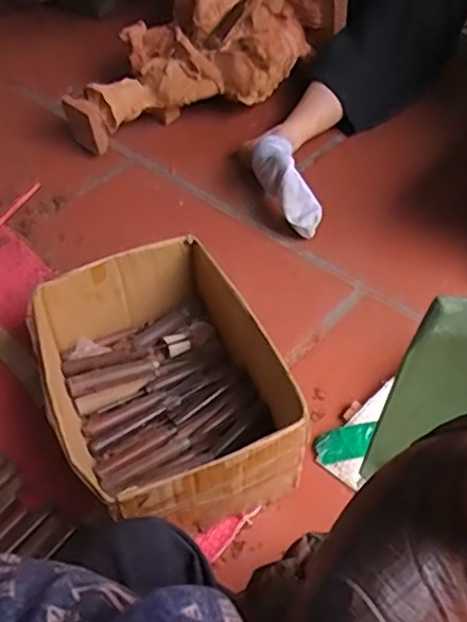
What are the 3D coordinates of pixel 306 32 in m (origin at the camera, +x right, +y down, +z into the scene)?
(0.133, -0.506, 1.259)

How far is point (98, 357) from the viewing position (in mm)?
870

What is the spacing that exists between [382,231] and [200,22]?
0.50 meters

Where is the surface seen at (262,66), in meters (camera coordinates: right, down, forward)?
(0.050, -0.414, 1.169)

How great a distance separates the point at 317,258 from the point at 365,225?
115mm

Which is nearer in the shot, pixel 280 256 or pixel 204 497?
pixel 204 497

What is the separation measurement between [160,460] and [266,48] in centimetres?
74.5

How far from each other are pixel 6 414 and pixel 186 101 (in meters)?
0.66

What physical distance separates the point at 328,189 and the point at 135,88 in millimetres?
385

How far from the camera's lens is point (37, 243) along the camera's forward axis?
42.70 inches

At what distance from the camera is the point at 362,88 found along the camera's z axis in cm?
122.5

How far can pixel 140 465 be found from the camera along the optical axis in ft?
2.54

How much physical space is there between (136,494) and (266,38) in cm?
87.2

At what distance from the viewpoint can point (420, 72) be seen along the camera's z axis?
1.27m

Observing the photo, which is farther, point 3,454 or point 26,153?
point 26,153

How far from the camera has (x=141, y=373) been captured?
86.2 centimetres

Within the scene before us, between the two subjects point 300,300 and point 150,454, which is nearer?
point 150,454

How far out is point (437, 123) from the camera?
1268mm

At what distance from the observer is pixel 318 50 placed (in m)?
1.25

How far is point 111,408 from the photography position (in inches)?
32.89

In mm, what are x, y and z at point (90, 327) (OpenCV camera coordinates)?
(-191, 23, 894)

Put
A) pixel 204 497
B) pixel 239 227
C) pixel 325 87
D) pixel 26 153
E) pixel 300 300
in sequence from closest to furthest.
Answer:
pixel 204 497 → pixel 300 300 → pixel 239 227 → pixel 325 87 → pixel 26 153

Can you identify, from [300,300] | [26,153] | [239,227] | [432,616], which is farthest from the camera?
[26,153]
